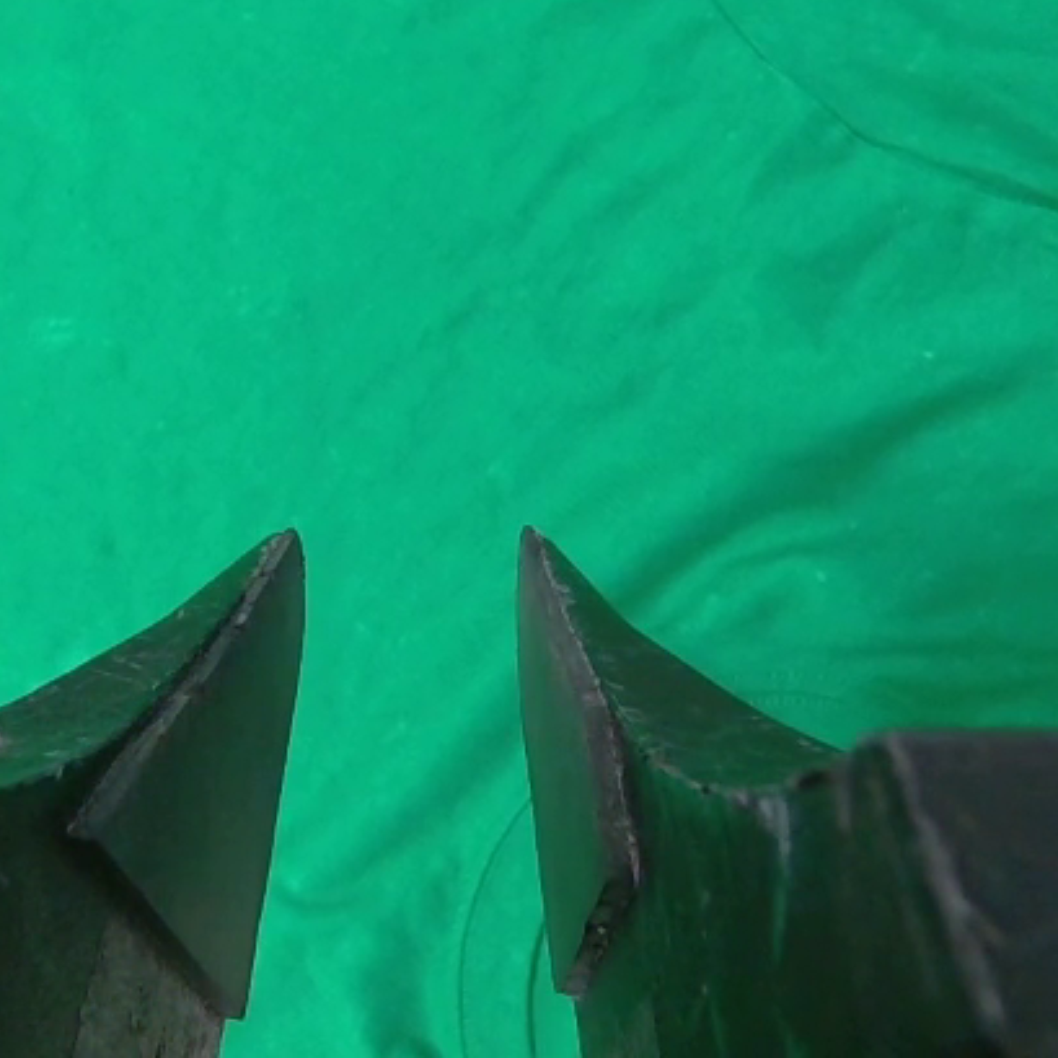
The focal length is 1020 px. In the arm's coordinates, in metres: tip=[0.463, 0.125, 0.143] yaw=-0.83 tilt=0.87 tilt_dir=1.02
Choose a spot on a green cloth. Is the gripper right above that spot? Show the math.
Green cloth: at (735, 205)
Where the gripper would land: (574, 480)
Offset right in the picture ≈ 0.041 m
Offset up in the picture ≈ 0.070 m
Picture right, in the arm's axes = (cos(yaw), sin(yaw)) = (cos(-0.83), sin(-0.83)) = (0.675, -0.738)
Picture up, in the arm's axes = (-sin(yaw), cos(yaw)) = (0.738, 0.675)
Move = offset right * picture right + offset up * picture up = 0.041 * (0.675, -0.738) + 0.070 * (0.738, 0.675) = (0.079, 0.017) m
New position = tip + move = (0.463, 0.125) + (0.079, 0.017) = (0.542, 0.142) m
Distance to move = sqrt(0.079^2 + 0.017^2) = 0.081 m
Lined up (within 0.02 m)? 0.081 >= 0.02, so no
